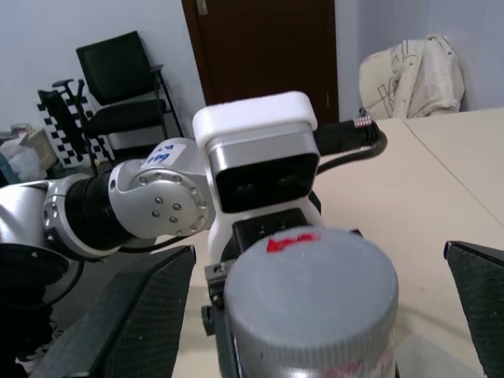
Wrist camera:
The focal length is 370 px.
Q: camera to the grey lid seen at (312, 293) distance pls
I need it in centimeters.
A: 8.8 cm
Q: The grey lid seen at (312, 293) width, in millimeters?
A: 42 mm
